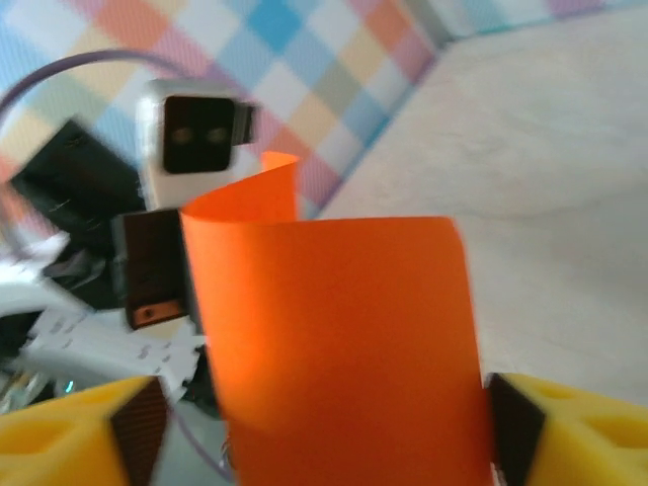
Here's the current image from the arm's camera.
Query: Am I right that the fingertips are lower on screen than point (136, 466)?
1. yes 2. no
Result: 2
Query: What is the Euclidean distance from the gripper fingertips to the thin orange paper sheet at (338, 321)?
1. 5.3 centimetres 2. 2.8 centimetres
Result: 2
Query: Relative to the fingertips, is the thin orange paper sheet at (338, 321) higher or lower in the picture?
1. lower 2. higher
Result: 2
